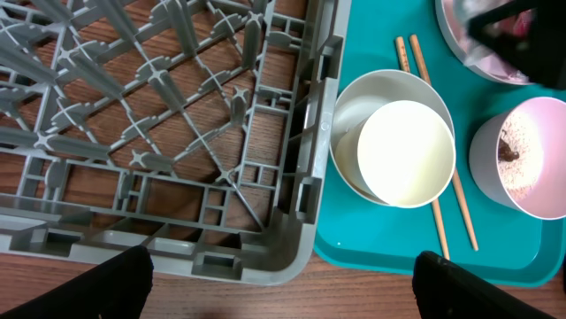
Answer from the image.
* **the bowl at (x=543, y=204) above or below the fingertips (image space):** Above
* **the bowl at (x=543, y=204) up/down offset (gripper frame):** Down by 9.9 cm
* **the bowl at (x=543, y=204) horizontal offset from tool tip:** Right by 27.2 cm
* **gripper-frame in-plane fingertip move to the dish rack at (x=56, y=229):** Left by 13.8 cm, then down by 4.2 cm
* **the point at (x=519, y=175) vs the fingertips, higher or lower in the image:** Higher
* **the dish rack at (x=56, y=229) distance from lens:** 17.3 cm
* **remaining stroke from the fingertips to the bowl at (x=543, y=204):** 17.7 cm
